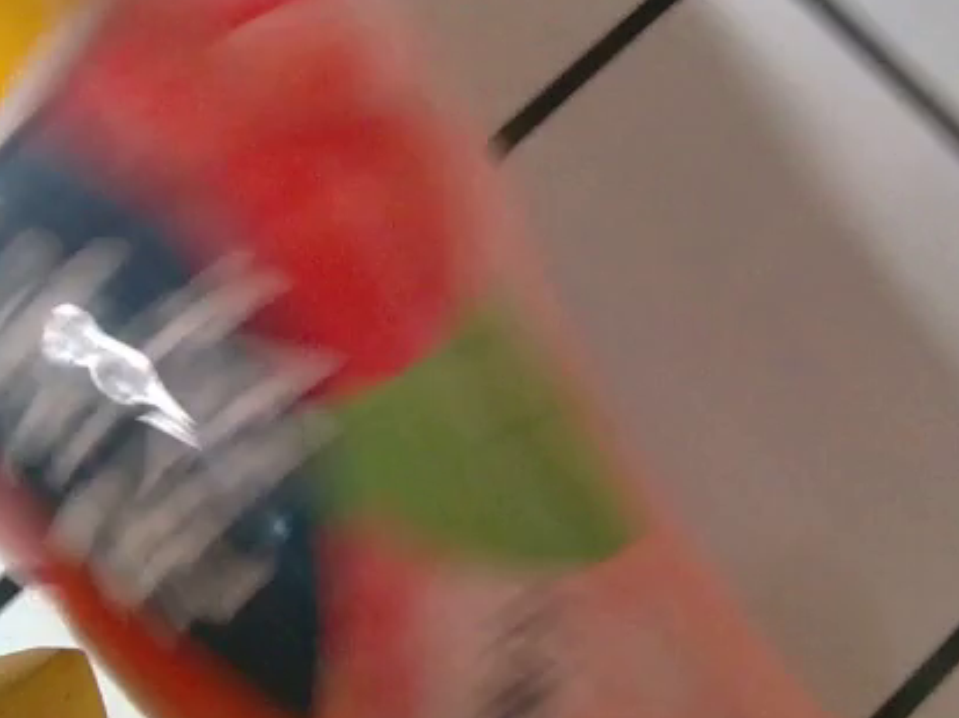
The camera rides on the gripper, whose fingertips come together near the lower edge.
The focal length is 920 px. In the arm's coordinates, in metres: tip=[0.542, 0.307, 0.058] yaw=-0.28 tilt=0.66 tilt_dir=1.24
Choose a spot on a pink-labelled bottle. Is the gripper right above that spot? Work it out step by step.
Pink-labelled bottle: at (191, 286)
Spot straight below the gripper: (544, 687)
Error right in the picture ≈ -0.029 m
Error up in the picture ≈ 0.034 m
Picture right, in the arm's axes = (cos(yaw), sin(yaw)) = (cos(-0.28), sin(-0.28)) = (0.961, -0.276)
Picture up, in the arm's axes = (-sin(yaw), cos(yaw)) = (0.276, 0.961)
Move = error right × picture right + error up × picture up = -0.029 × (0.961, -0.276) + 0.034 × (0.276, 0.961) = (-0.018, 0.041) m
Goal = tip + move = (0.542, 0.307) + (-0.018, 0.041) = (0.524, 0.348) m
Distance to move = √((-0.018)² + 0.041²) = 0.045 m
Lined up (within 0.02 m)? 0.045 ≥ 0.02, so no
